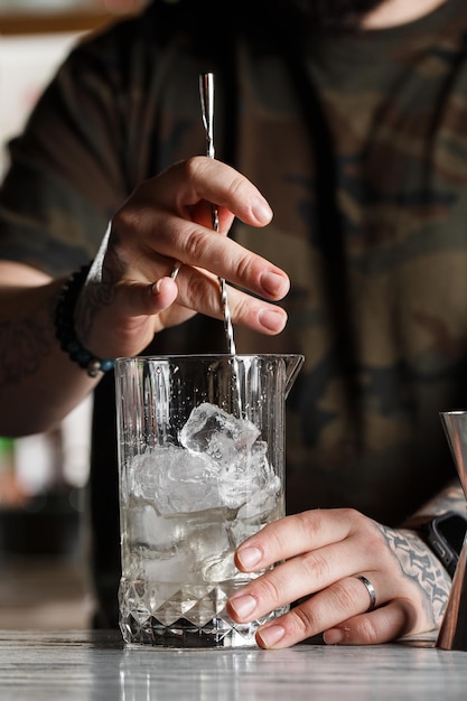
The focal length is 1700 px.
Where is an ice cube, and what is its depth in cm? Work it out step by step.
Position in the image: (217, 433)
Endpoints: (183, 427), (253, 441)
Apparent size = √((253 - 183)² + (441 - 427)²) = 71 px
True size ≈ 3.6 cm
Distance from the camera = focal length · true size / apparent size = 1700 · 3.6 / 71 = 86.2 cm
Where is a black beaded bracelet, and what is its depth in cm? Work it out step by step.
Position in the image: (69, 327)
Endpoints: (66, 281), (90, 376)
Apparent size = √((90 - 66)² + (376 - 281)²) = 98 px
True size ≈ 6.4 cm
Distance from the camera = focal length · true size / apparent size = 1700 · 6.4 / 98 = 111.0 cm
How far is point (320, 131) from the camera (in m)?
1.339
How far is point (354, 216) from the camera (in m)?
1.307
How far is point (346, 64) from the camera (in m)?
1.351
